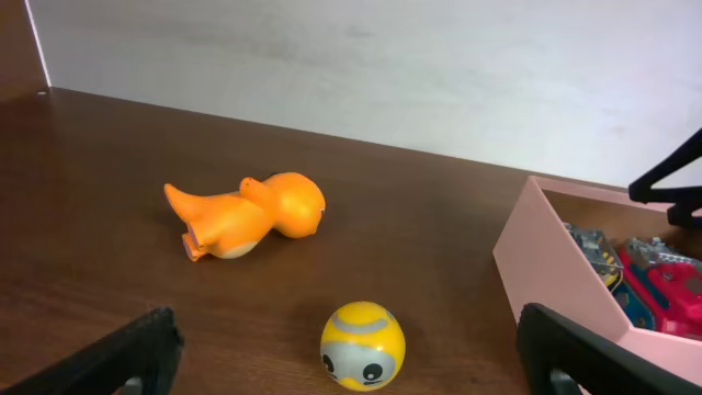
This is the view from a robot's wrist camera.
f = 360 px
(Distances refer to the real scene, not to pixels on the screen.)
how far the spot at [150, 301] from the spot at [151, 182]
19.0 cm.
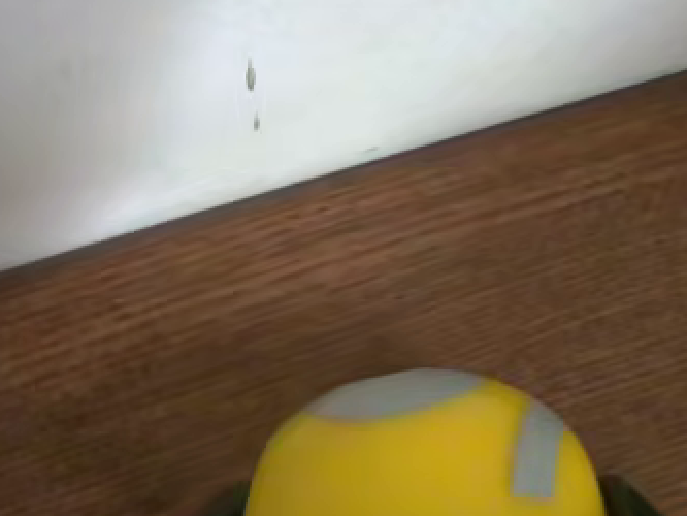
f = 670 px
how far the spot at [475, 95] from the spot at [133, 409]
9.9 cm.
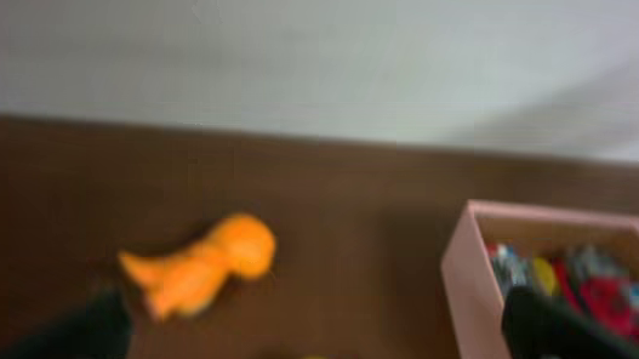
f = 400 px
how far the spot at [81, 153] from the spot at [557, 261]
66.3 cm.
